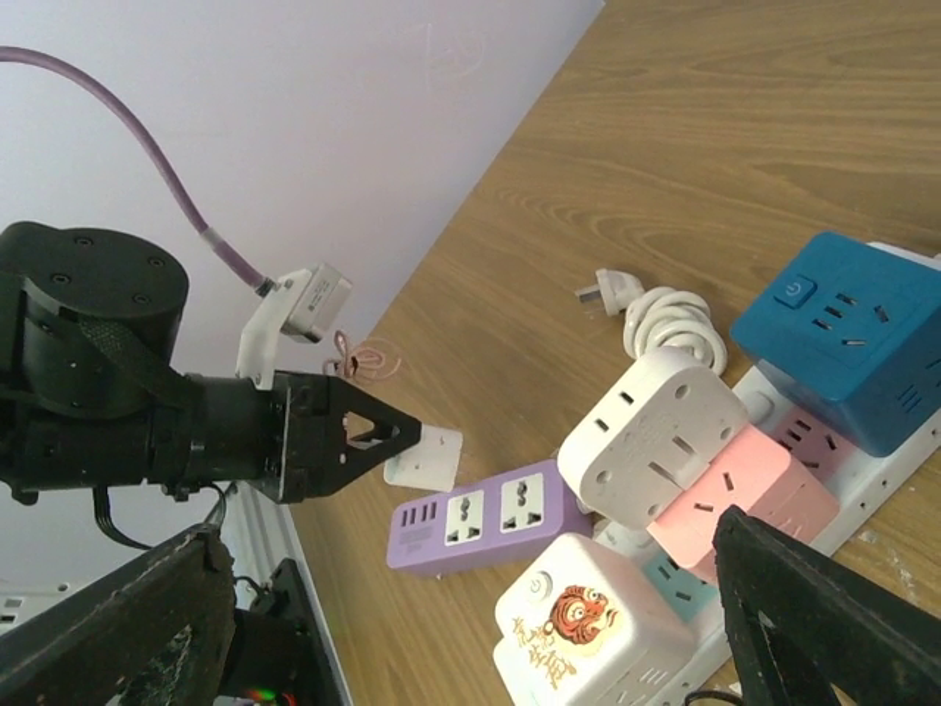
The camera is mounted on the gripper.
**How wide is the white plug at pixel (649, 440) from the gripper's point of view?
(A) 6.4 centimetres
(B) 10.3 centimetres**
(A)

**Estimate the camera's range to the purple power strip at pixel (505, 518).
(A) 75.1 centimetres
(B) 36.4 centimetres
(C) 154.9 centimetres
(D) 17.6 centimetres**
(B)

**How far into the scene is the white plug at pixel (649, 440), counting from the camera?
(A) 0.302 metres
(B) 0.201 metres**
(B)

